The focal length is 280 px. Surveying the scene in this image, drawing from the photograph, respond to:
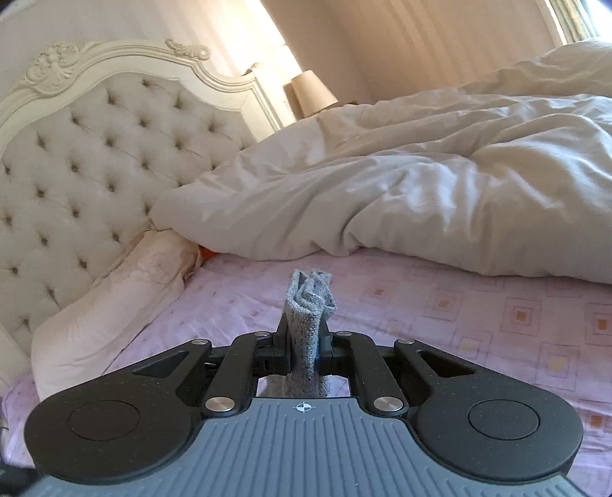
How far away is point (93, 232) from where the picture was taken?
2.552 feet

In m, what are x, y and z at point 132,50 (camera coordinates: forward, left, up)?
(0.764, 0.680, 0.809)

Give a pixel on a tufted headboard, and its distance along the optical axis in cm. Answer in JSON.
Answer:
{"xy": [95, 160], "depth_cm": 76.4}

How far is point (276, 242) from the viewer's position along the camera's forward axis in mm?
479

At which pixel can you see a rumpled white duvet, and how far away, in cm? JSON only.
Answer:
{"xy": [420, 191], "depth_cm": 31.9}

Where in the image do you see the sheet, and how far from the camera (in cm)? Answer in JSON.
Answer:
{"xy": [478, 317], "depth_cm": 21.5}

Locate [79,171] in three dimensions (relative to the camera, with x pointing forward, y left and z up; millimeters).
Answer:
(729, 769, 284)

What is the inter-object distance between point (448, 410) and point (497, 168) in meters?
0.323

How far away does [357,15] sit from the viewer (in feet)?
3.885

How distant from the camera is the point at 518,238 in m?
0.201

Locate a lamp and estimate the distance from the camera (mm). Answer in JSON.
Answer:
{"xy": [311, 92], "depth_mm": 1350}

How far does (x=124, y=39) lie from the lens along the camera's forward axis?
2.416ft

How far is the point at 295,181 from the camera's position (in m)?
0.473

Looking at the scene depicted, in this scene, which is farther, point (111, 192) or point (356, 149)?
point (111, 192)

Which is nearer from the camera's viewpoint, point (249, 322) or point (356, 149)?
point (249, 322)

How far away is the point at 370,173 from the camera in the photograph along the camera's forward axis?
0.398 m

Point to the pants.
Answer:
(310, 302)

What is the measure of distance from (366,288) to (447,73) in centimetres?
134.9

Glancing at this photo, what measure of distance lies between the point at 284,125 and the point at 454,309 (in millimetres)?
1300

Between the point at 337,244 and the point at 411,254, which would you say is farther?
the point at 337,244

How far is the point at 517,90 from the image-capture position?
0.431 m

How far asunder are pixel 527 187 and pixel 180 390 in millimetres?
299
